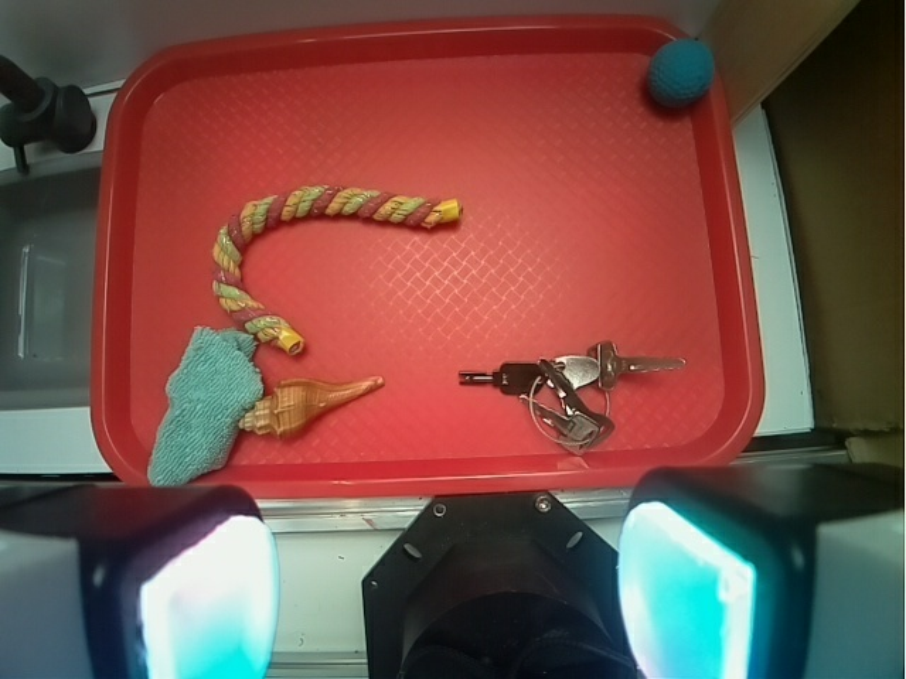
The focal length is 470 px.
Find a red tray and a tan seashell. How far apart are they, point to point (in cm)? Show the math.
Red tray: pixel (423, 477), depth ~ 28.7 cm
Tan seashell: pixel (305, 403), depth ~ 29.6 cm
Offset in the image plane ~ 8.8 cm
Depth offset = 29.6 - 28.7 = 0.9 cm
Total distance = sqrt(offset in the image plane**2 + depth offset**2) = sqrt(8.8**2 + 0.9**2) = 8.8 cm
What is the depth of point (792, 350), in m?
0.315
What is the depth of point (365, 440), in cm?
30.6
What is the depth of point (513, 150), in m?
0.325
